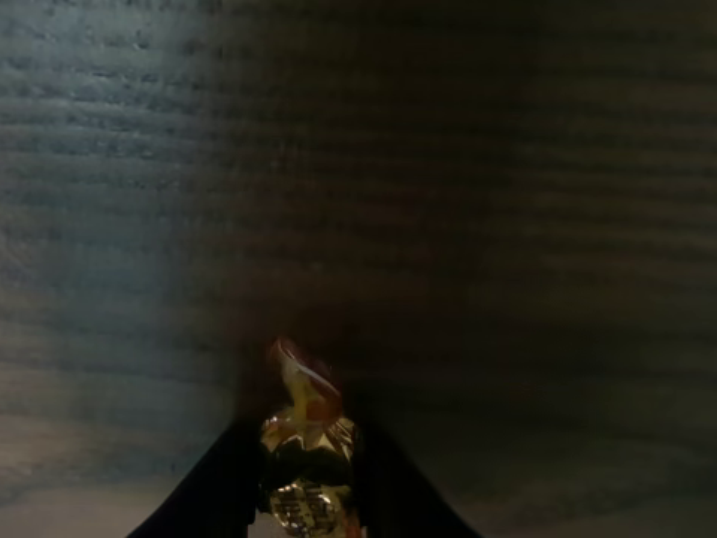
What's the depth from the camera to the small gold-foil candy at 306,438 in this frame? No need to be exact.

8 cm

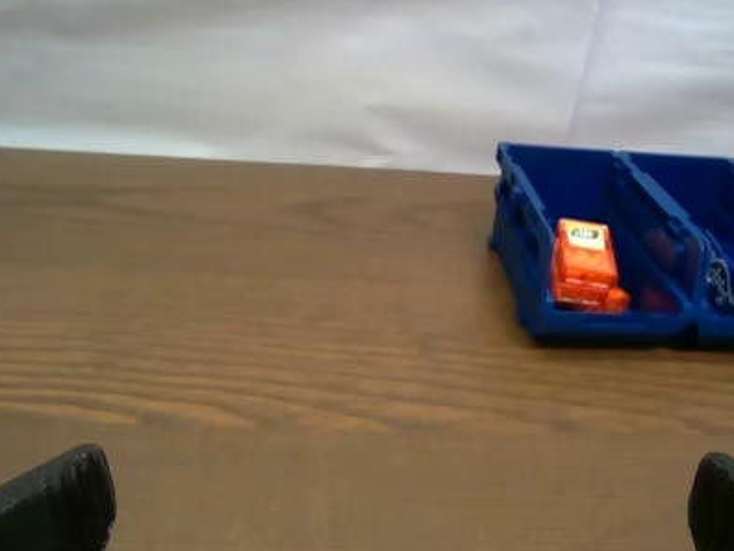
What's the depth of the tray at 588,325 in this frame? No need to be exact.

37 cm

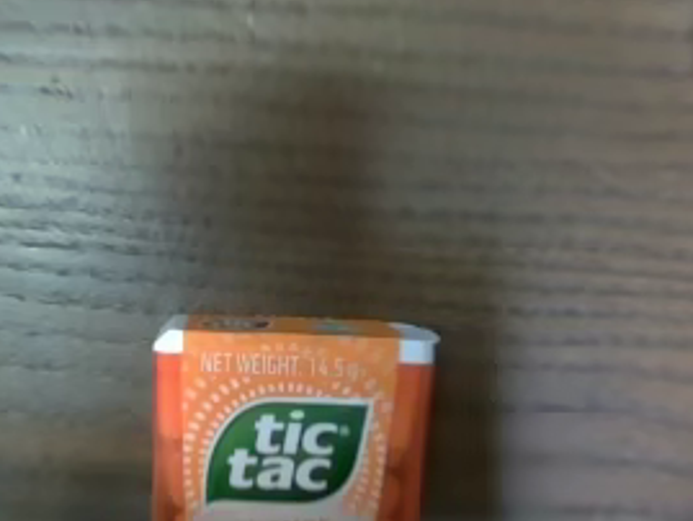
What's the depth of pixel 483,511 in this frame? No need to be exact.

13 cm

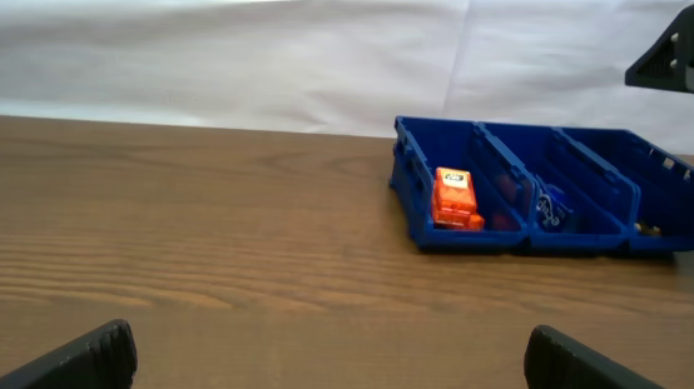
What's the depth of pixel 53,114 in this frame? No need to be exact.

57 cm

